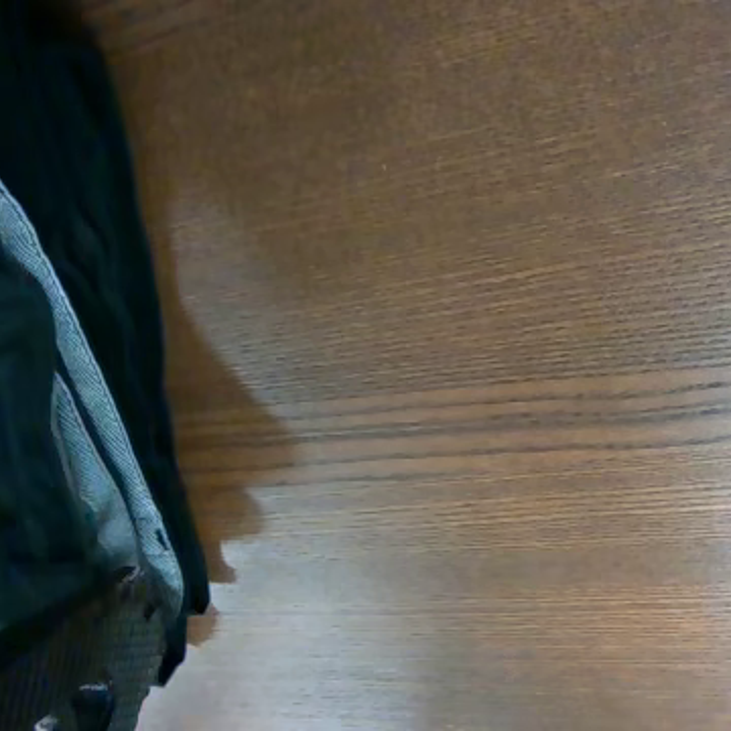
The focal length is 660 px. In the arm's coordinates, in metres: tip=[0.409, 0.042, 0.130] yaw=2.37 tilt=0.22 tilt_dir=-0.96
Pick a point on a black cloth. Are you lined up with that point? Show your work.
Black cloth: pixel (13, 70)
Where the gripper would land: (557, 312)
Offset right in the image ~ -0.191 m
Offset up in the image ~ 0.078 m
Image right, in the arm's axes = (cos(yaw), sin(yaw)) = (cos(2.37), sin(2.37)) = (-0.717, 0.697)
Image up, in the arm's axes = (-sin(yaw), cos(yaw)) = (-0.697, -0.717)
Move = offset right * image right + offset up * image up = -0.191 * (-0.717, 0.697) + 0.078 * (-0.697, -0.717) = (0.083, -0.189) m
New position = tip + move = (0.409, 0.042) + (0.083, -0.189) = (0.492, -0.147) m
Length of the move = sqrt(0.083**2 + (-0.189)**2) = 0.206 m
Lined up (within 0.02 m)? 0.206 >= 0.02, so no
